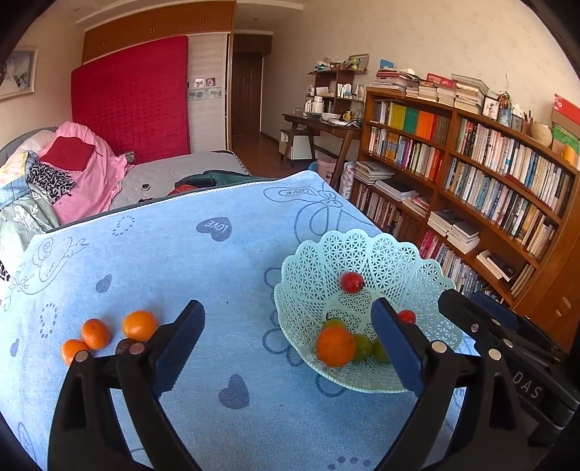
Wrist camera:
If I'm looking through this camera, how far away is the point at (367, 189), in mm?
Roughly 1791 millimeters.
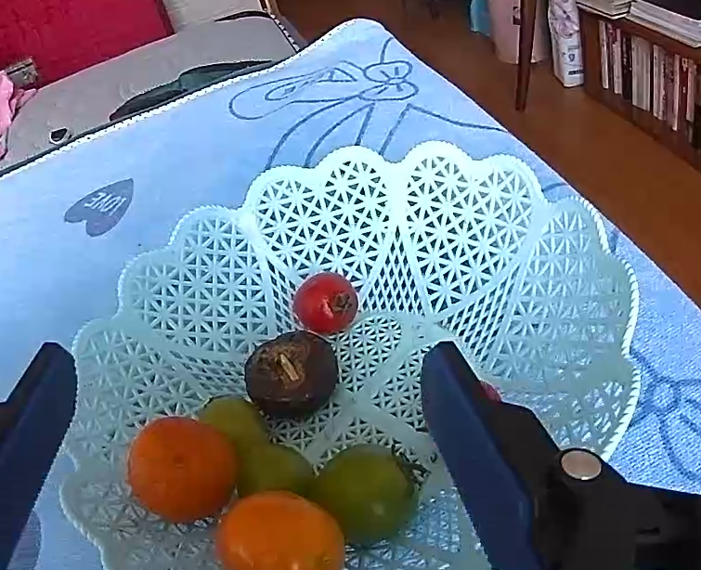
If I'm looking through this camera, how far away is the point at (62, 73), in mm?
Roughly 2660 millimeters.
